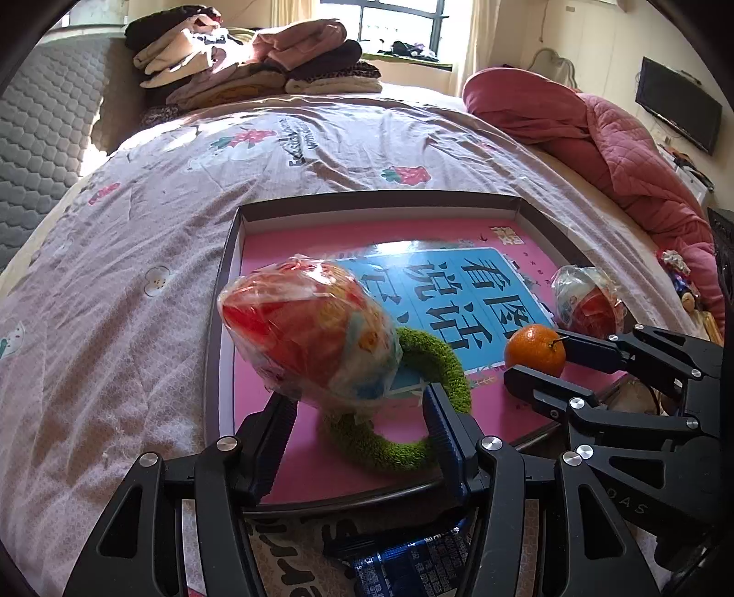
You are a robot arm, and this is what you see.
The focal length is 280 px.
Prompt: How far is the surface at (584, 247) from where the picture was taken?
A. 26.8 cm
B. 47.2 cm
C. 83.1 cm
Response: A.

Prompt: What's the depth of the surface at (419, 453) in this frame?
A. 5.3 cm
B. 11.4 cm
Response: B.

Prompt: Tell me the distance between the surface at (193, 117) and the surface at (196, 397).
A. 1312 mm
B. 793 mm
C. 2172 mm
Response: B.

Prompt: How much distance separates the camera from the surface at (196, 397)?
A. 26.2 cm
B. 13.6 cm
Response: B.

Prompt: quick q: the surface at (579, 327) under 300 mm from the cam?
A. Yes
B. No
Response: A.

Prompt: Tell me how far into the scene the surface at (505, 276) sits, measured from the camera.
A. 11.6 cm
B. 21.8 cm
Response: B.

